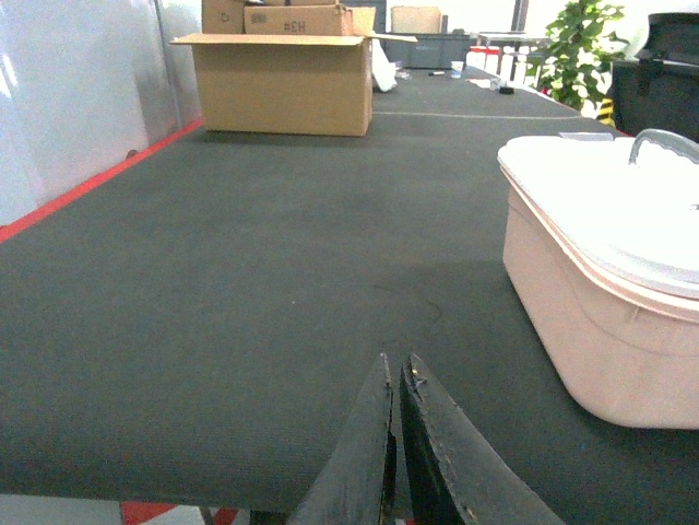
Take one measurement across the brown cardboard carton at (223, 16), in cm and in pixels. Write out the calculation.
Physical size ≈ 10.7 cm
Edges: (202, 16), (243, 16)
Apparent size = 243 - 202 = 41 px
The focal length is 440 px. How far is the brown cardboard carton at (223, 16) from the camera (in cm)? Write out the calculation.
Depth = focal length * physical size / apparent size = 440 * 10.7 / 41 = 114.8 cm
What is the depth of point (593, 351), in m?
0.332
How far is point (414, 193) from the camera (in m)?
0.838
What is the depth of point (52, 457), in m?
0.356
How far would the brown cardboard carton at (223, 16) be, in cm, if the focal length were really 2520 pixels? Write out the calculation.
Depth = focal length * physical size / apparent size = 2520 * 10.7 / 41 = 657.7 cm
